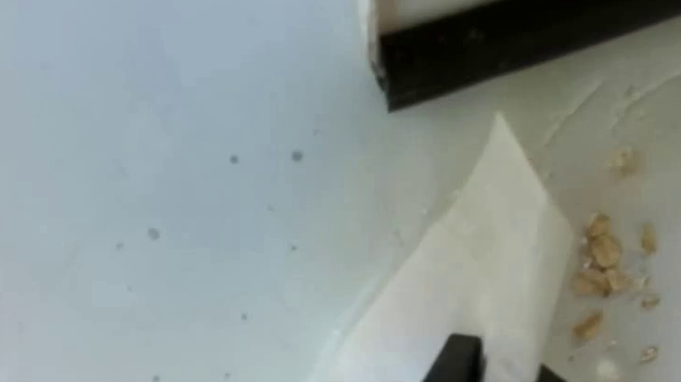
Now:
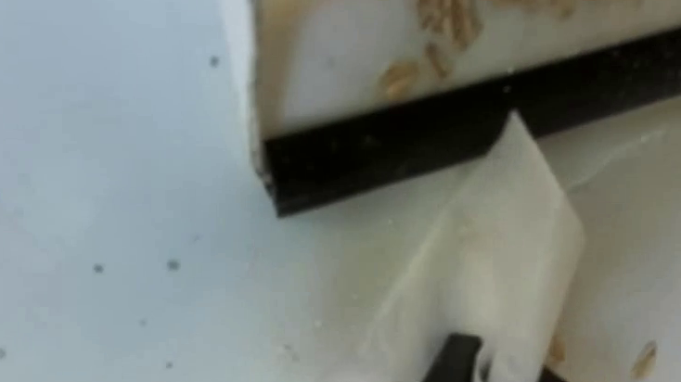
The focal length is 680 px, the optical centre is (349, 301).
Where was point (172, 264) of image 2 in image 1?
[296, 155]
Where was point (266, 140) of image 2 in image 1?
[382, 35]
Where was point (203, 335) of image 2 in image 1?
[322, 221]
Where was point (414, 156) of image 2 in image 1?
[516, 48]
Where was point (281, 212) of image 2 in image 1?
[392, 107]
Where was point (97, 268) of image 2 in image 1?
[233, 158]
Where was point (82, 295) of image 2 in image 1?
[220, 183]
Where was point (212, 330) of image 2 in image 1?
[330, 216]
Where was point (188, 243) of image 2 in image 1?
[310, 135]
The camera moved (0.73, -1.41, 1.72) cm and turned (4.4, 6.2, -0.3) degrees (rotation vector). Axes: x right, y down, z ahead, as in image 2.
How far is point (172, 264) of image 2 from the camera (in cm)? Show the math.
Match in image 1: (296, 155)
Lens distortion: small
Without the rotation = (296, 155) rotated by (-4.4, -6.2, 0.3) degrees = (223, 207)
Parallax in y = 207 - 264 = -57 px
Pixels from centre = 207 - 301 = -94 px
Depth = (focal length × move down - pixels from centre × move ahead) / parallax = (680 × (-1.41) - (-94) × 1.72) / (-57) = (-958.8 - (-161.68)) / (-57) = -797.12 / (-57) = 14.0 cm
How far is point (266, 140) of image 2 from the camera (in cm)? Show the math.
Match in image 1: (382, 35)
Lens distortion: small
Without the rotation = (382, 35) rotated by (-4.4, -6.2, 0.3) degrees = (310, 93)
Parallax in y = 93 - 140 = -47 px
Pixels from centre = 93 - 301 = -208 px
Depth = (focal length × move down - pixels from centre × move ahead) / parallax = (680 × (-1.41) - (-208) × 1.72) / (-47) = (-958.8 - (-357.76)) / (-47) = -601.04 / (-47) = 12.8 cm
